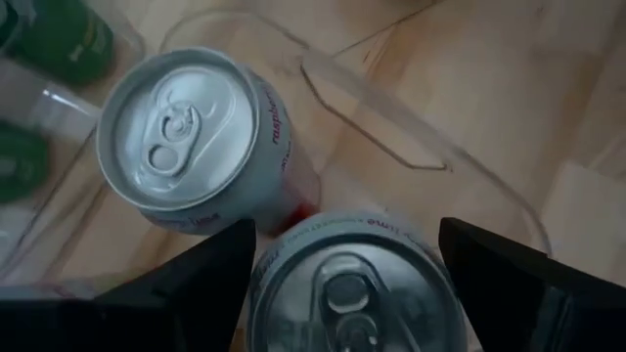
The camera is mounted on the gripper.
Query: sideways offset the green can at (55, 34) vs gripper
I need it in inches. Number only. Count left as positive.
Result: +7.1
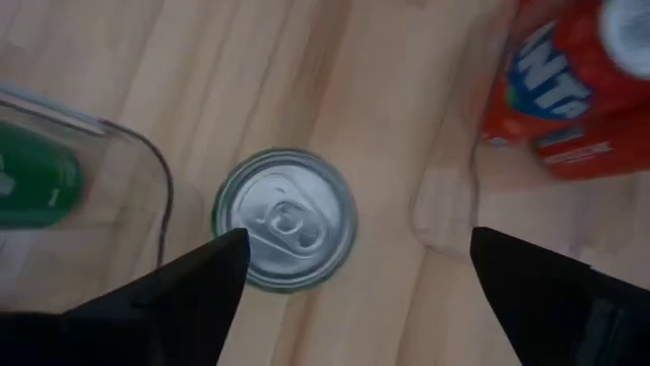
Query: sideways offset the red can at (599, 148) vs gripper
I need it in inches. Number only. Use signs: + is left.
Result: -7.0
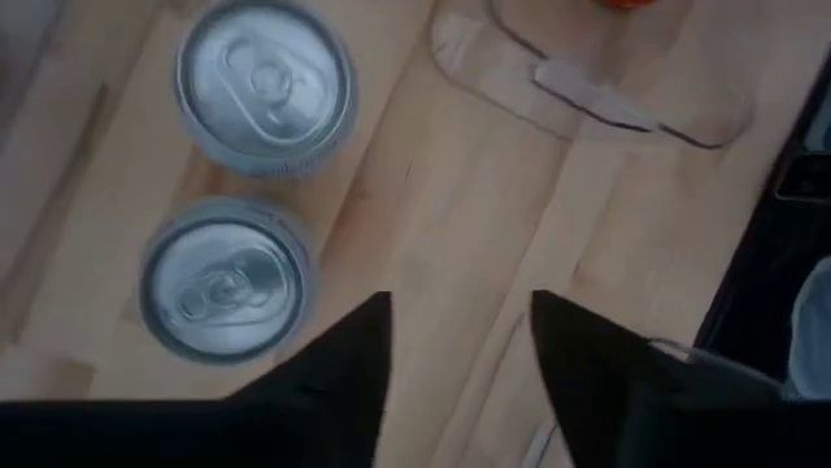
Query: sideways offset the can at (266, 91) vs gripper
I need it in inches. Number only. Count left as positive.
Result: +2.4
